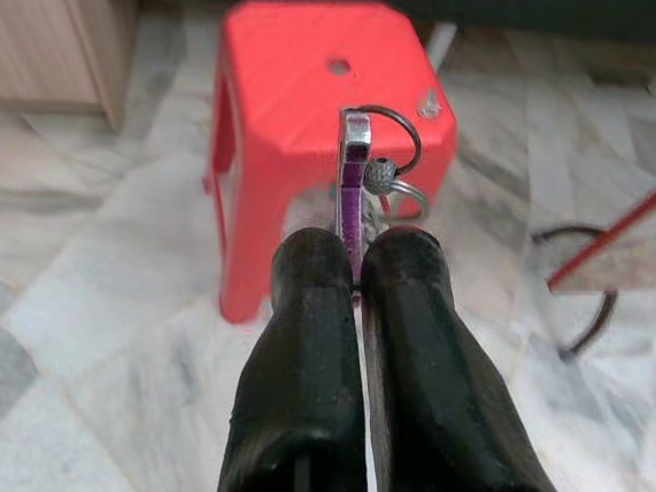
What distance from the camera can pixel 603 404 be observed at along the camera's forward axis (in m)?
0.917

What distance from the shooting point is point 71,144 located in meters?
0.967

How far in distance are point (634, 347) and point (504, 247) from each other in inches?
13.12

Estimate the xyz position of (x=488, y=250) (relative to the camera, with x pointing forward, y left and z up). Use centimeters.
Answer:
(102.9, -35.5, -0.8)

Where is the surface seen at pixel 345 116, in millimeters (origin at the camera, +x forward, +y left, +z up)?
(98, -4, 27)

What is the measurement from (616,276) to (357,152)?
73.5 centimetres

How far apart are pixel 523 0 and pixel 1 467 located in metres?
1.282

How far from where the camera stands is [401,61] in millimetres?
608

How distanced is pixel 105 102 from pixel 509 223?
2.979 feet

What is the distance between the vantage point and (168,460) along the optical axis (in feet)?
2.410

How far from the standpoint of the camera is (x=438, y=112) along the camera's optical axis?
22.63 inches

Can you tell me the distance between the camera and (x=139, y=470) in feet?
2.367

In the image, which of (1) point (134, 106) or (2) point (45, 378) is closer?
(2) point (45, 378)

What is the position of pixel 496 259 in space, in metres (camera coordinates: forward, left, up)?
(1.023, -0.370, -0.028)

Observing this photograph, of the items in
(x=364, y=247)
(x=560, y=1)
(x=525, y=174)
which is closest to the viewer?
(x=364, y=247)

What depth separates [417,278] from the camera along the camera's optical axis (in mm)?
79

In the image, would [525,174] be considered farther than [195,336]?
Yes

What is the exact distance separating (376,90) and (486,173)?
650 millimetres

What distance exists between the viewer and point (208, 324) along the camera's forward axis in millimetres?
846

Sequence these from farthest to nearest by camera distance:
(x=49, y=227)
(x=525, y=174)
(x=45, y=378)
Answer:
(x=525, y=174) → (x=49, y=227) → (x=45, y=378)

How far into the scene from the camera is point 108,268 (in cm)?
86.2

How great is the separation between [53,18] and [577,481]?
1202 millimetres

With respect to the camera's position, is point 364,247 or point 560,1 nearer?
point 364,247
